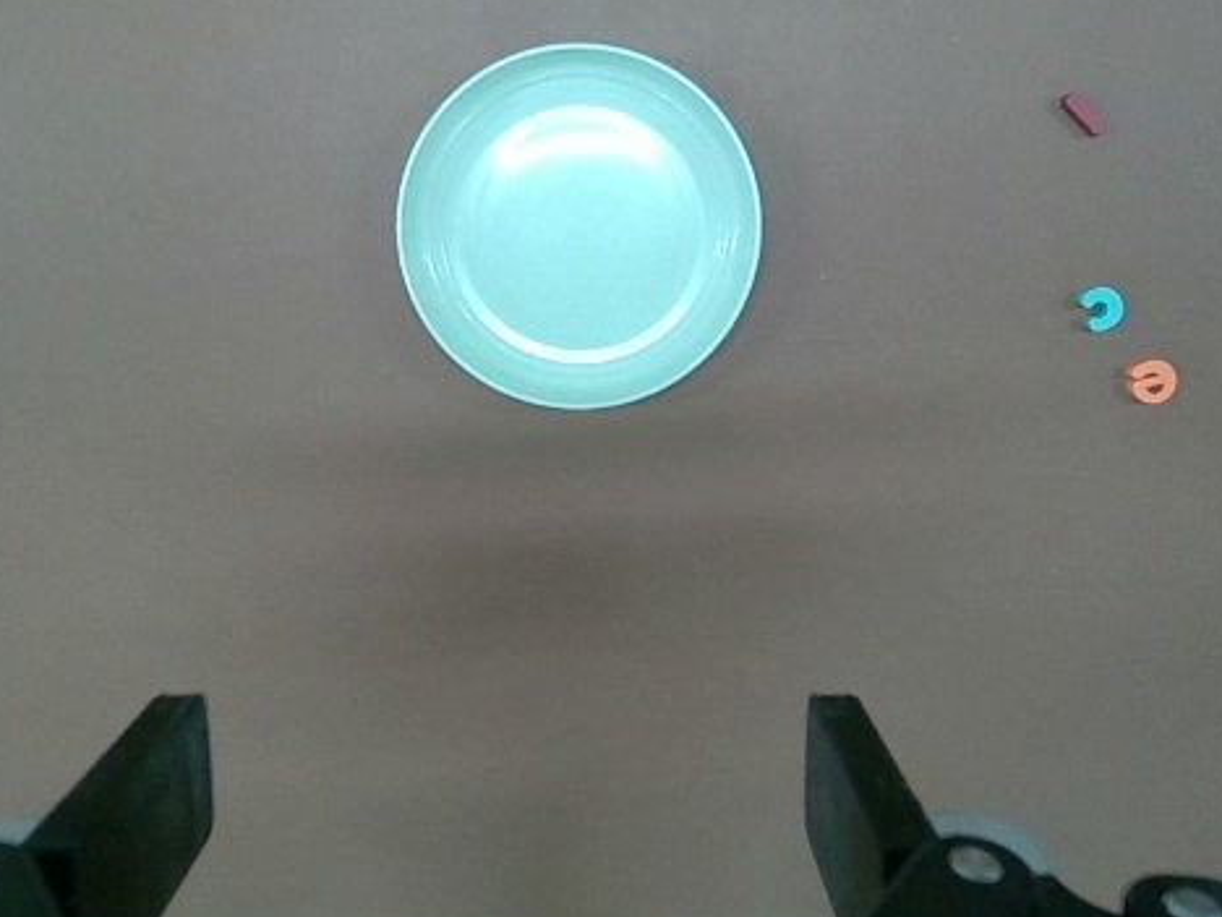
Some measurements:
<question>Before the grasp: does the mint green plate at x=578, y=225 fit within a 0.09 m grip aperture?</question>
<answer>no</answer>
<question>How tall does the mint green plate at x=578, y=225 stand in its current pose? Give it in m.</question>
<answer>0.019 m</answer>
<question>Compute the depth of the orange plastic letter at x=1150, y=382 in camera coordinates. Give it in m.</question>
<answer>0.570 m</answer>
